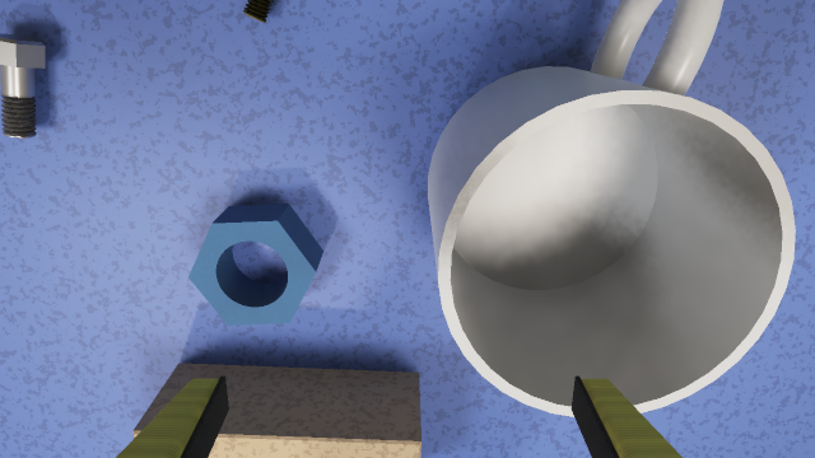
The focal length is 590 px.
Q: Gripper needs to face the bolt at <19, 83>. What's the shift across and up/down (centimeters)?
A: left: 12.4 cm / up: 4.6 cm
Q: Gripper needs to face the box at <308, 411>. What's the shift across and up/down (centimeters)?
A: left: 3.4 cm / down: 6.7 cm
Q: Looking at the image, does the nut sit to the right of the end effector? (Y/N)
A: N
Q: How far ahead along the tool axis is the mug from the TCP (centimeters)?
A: roughly 10.8 cm
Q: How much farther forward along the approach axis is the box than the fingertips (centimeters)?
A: roughly 8.3 cm
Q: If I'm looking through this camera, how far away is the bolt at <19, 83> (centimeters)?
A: roughly 19.1 cm
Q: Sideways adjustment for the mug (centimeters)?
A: right: 7.5 cm
